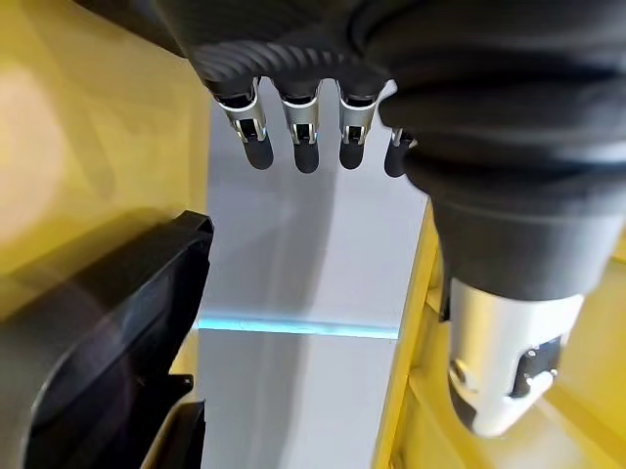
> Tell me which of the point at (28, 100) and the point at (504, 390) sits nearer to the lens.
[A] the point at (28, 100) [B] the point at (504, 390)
[B] the point at (504, 390)
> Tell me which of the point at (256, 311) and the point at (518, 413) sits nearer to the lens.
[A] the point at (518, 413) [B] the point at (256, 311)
[A] the point at (518, 413)
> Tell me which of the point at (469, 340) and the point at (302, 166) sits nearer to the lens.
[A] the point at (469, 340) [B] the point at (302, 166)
[A] the point at (469, 340)
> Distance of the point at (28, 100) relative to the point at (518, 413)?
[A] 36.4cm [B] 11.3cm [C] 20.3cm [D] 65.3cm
[C] 20.3cm
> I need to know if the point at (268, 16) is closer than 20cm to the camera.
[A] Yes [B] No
[A] Yes
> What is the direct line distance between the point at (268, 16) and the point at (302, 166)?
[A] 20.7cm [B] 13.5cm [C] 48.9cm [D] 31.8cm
[B] 13.5cm
